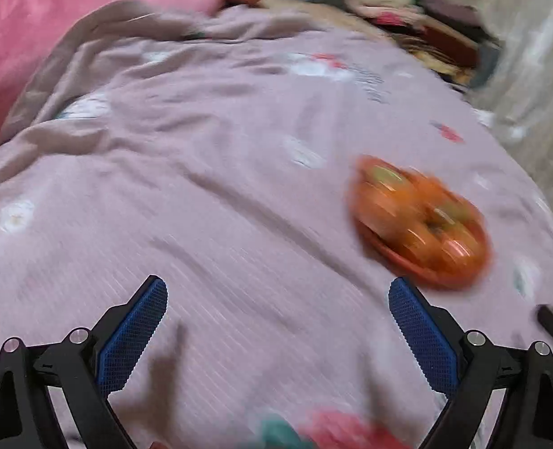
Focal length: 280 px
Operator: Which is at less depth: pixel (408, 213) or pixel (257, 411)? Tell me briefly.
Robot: That would be pixel (257, 411).
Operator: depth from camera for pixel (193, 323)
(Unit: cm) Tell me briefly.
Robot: The depth is 14.0 centimetres.
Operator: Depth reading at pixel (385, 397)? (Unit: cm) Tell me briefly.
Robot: Around 14.0 centimetres.
